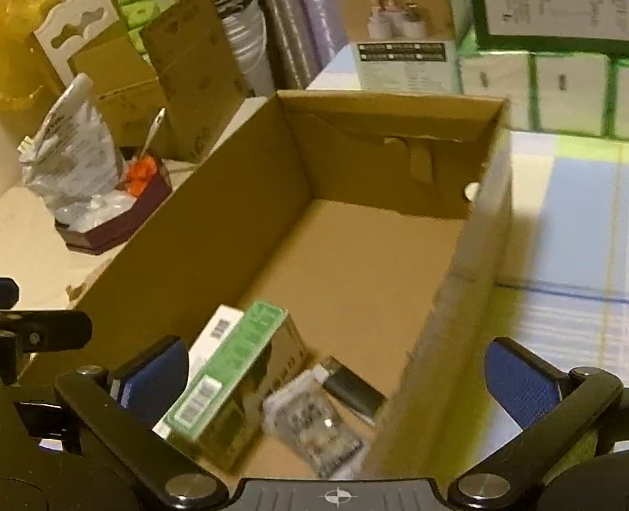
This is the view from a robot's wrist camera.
Operator: If you measured from the camera, would the surface at (495, 105) or the surface at (418, 35) be closer?
Robot: surface at (495, 105)
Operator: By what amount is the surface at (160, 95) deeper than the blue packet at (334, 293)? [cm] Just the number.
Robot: no blue packet visible
Operator: camera-to-surface at (314, 194) minus camera-to-small printed packet at (315, 422)? [cm] Just the number.
Robot: 19.9
